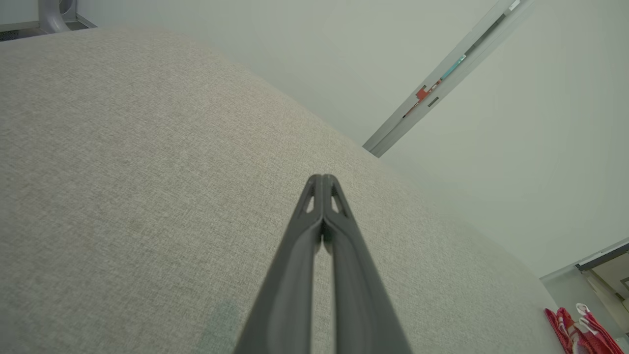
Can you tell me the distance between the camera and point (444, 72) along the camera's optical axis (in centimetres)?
63.6

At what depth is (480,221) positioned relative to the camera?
0.892 meters

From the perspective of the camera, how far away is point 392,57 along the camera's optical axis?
63.4cm

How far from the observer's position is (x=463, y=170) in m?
0.788

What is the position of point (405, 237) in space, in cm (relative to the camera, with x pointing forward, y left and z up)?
(31.4, -11.9, -9.1)

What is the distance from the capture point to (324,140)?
372 millimetres

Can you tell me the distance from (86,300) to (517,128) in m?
0.931

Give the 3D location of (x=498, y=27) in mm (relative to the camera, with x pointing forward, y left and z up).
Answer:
(567, -448, 346)

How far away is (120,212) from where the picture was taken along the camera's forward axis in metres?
0.154

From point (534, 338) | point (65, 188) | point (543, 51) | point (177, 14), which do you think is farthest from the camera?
point (177, 14)

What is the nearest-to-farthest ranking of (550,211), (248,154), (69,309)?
(69,309) → (248,154) → (550,211)

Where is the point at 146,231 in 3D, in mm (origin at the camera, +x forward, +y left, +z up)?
(156, 112, -42)

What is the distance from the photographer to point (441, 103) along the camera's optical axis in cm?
68.3

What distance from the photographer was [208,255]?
0.550 feet

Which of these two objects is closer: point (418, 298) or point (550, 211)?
point (418, 298)

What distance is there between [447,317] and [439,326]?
2.2 cm

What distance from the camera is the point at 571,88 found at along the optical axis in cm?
60.7

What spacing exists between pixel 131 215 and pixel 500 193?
1009 millimetres

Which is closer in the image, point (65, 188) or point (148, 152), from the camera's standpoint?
point (65, 188)

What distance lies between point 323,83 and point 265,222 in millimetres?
576

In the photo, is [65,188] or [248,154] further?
[248,154]

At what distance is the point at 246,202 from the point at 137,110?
5.23 inches

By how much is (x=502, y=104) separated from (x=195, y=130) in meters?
0.783
